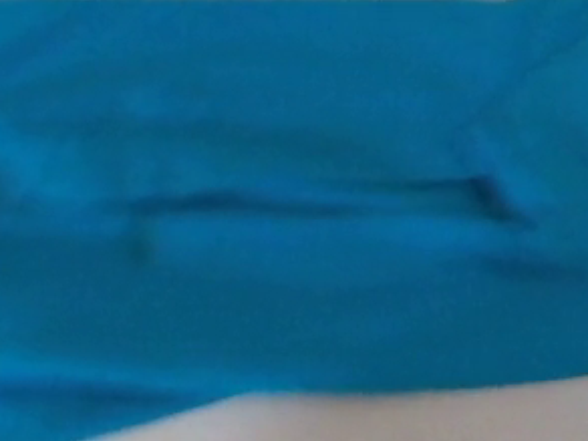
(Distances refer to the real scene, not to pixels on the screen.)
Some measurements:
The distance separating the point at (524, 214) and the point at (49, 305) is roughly 26.9 cm.
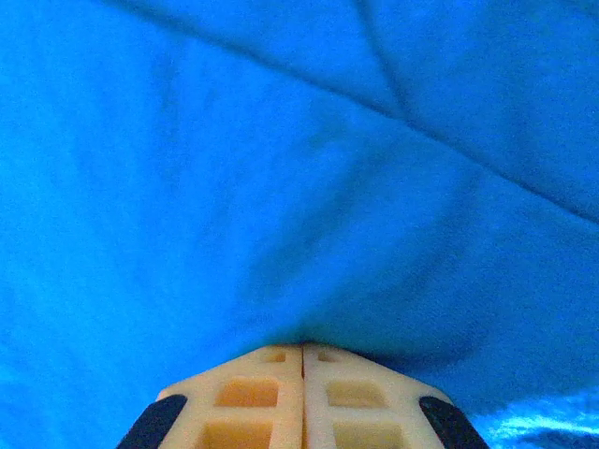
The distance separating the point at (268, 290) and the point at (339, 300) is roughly 1.7 cm.
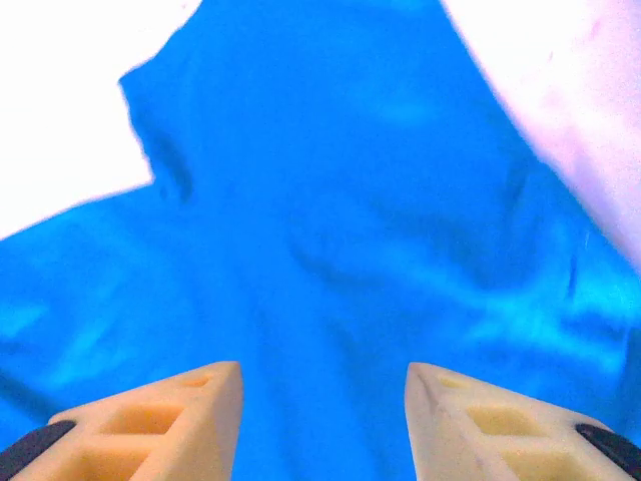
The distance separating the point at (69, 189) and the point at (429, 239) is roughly 21.7 cm.
